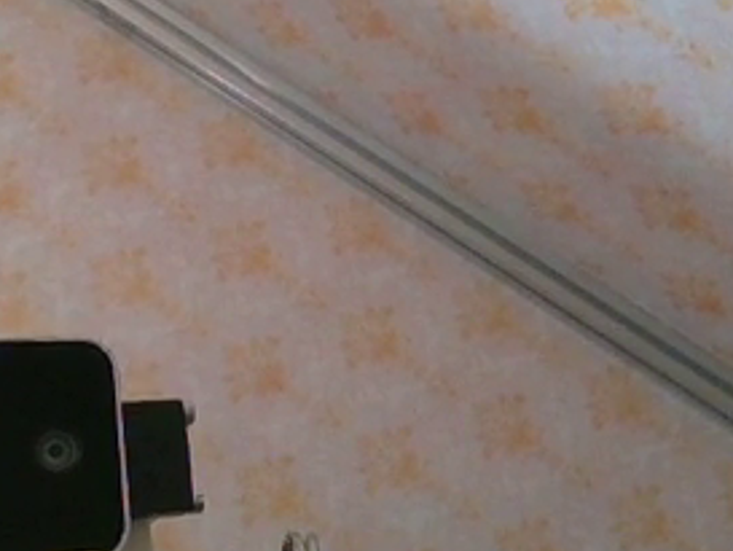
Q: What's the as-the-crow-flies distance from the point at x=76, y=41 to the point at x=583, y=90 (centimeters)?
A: 42.7 cm
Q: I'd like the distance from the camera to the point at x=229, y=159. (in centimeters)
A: 84.0 cm
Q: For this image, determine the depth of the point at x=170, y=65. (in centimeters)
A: 85.4 cm
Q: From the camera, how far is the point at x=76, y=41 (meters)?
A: 0.849 m
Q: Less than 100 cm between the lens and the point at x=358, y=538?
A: yes
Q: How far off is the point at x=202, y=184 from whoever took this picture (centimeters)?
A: 82.9 cm
